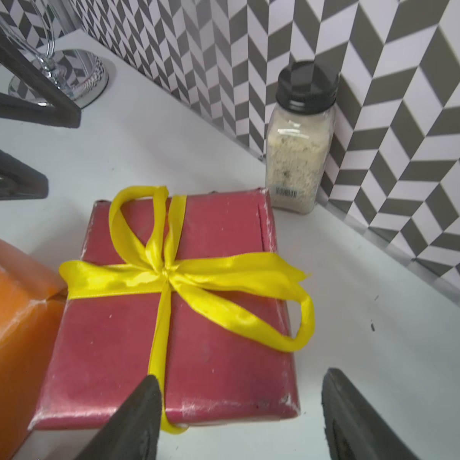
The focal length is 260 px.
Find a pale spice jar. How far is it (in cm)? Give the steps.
Location: (303, 119)
Edge pixels: (267, 128), (330, 142)
Size in the image = √((330 − 267)² + (142 − 128)²) = 65 px
Real size ≈ 5.4 cm
Depth = focal length × real size / size in the image = 260 × 5.4 / 65 = 21.6 cm
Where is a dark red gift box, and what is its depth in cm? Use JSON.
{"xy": [113, 328], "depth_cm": 14.7}
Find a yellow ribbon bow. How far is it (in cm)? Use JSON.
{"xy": [259, 273], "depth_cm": 15.9}
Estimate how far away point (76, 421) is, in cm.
12.7
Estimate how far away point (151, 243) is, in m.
0.172
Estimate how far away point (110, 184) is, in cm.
31.9
